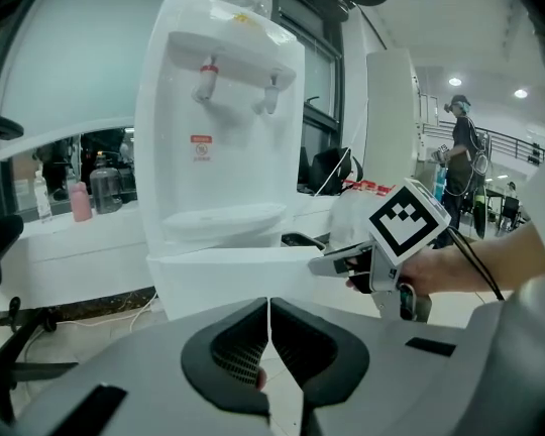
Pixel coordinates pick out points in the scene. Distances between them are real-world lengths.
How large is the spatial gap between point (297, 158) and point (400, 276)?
0.272 m

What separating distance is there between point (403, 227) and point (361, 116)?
1.565 m

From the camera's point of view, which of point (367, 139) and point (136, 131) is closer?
point (136, 131)

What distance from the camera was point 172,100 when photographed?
168 millimetres

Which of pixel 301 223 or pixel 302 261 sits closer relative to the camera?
pixel 302 261

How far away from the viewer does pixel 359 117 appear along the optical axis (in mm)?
1175

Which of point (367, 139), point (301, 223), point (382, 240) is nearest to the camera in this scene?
point (382, 240)

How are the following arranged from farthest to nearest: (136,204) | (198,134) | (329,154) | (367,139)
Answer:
1. (367,139)
2. (329,154)
3. (136,204)
4. (198,134)

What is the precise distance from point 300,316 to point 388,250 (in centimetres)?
11.2

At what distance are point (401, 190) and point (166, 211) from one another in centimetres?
29.4

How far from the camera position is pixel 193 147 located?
212 millimetres

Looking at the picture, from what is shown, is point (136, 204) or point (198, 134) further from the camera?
point (136, 204)

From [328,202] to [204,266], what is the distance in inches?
39.77

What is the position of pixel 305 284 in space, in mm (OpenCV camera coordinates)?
(54, 108, 236)

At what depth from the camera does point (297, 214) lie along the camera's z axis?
0.893 m

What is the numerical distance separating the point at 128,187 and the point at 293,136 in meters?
0.790

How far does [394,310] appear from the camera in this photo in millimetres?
137

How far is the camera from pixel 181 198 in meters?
0.222

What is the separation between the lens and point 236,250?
0.794 ft

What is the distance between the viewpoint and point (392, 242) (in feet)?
0.412

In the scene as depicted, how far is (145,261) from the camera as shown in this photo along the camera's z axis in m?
0.436

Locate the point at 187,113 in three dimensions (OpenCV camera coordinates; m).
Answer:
(-0.128, -0.161, 0.190)

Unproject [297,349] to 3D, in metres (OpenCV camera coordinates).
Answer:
(0.015, 0.078, 0.073)
